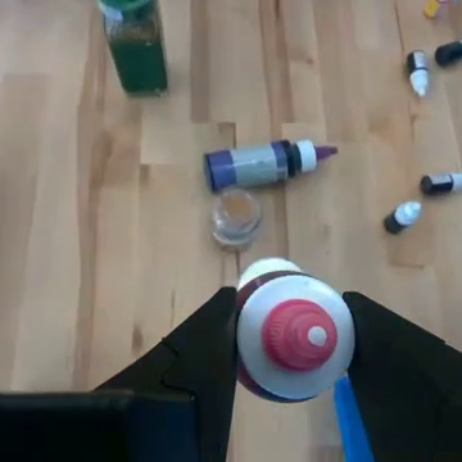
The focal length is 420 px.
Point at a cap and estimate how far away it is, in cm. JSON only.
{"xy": [298, 325], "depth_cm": 8.6}
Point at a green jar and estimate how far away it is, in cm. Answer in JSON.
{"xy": [134, 27], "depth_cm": 31.4}
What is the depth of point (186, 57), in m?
0.414
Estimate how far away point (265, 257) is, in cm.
36.2
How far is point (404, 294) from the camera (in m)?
0.364
